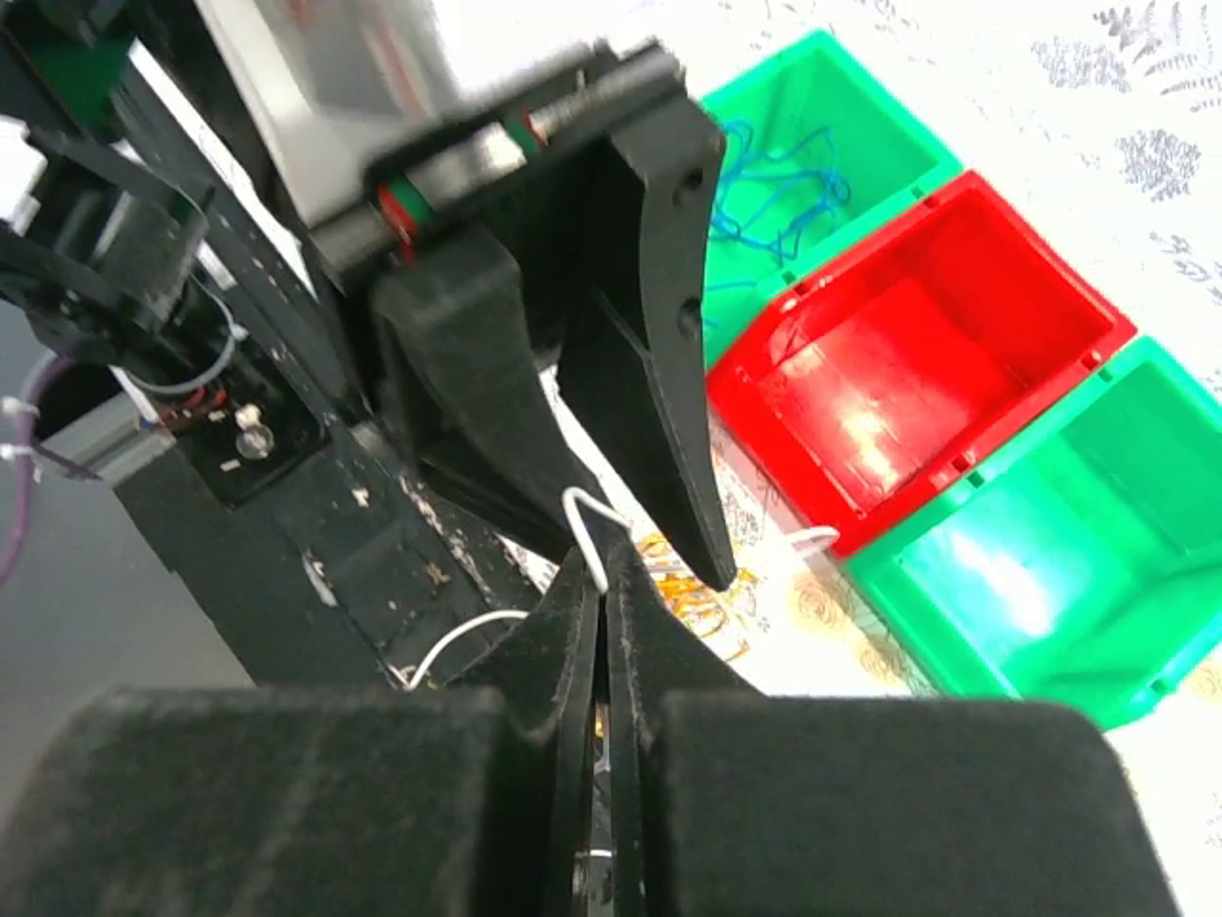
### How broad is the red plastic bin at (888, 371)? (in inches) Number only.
4.7

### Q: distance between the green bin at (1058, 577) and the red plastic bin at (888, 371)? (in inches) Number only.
5.7

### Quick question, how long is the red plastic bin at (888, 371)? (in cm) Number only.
18.2

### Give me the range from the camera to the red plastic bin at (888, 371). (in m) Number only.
0.442

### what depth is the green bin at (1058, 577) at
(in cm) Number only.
40.4

